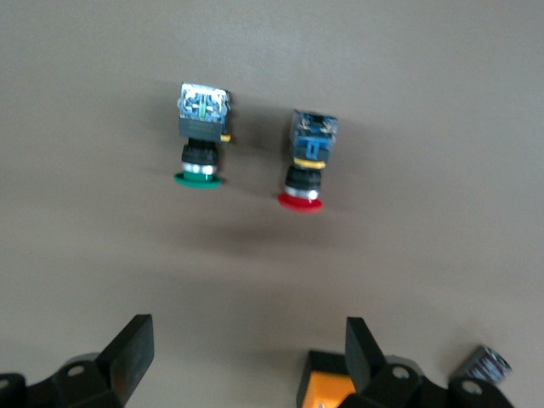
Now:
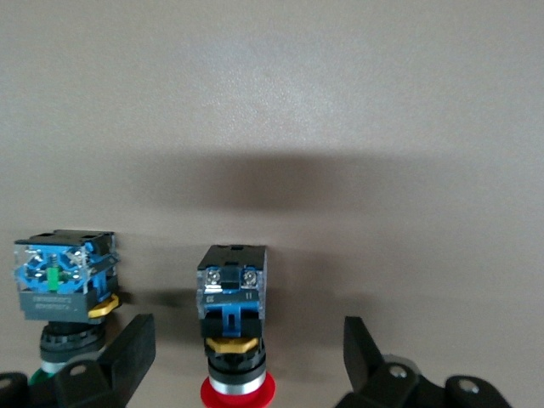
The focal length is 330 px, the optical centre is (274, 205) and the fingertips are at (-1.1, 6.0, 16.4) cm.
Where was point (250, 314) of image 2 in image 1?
[324, 148]
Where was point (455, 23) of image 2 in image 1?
out of view
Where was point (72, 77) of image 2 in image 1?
out of view
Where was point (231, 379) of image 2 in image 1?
[302, 186]
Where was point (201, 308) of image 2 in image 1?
[296, 139]
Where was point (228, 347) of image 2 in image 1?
[308, 163]
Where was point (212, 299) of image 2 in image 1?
[304, 133]
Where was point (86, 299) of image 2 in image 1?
[221, 127]
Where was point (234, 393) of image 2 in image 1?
[299, 195]
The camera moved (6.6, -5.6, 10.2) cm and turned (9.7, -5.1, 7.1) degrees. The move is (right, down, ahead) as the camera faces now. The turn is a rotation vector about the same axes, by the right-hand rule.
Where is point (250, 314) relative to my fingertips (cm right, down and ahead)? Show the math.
Same point in image 1: (324, 148)
Lens distortion: small
Corrected for the turn = (324, 148) rotated by (-9.7, 5.1, -7.1) degrees = (349, 196)
Shift in y = 196 - 314 = -118 px
Pixels from centre = 196 - 205 = -9 px
Depth = (focal length · move down - pixels from centre · move ahead) / shift = (330 · (-5.6) - (-9) · 10.2) / (-118) = (-1848 - (-91.8)) / (-118) = -1756.2 / (-118) = 14.9 cm
Right of the camera = (x - centre x) · depth / focal length = (250 - 274) · 14.9 / 330 = -1.1 cm
Down from the camera = (y - centre y) · depth / focal length = (314 - 205) · 14.9 / 330 = 4.9 cm
From the fingertips = (right, down, depth) - fingertips = (-1.1, 4.9, 14.9) - (-1.1, 6.0, 16.4) = (0.0, -1.1, -1.5) cm
Between the fingers? maybe
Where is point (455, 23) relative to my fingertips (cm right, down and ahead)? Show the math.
Same point in image 1: out of view, so can't triangulate
Depth ≈ 14.9 cm
Right of the camera ≈ 8.3 cm
Down from the camera ≈ -8.3 cm
From the fingertips = (right, down, depth) - fingertips = (8.3, -8.3, 14.9) - (-1.1, 6.0, 16.4) = (9.4, -14.3, -1.5) cm
Between the fingers? no
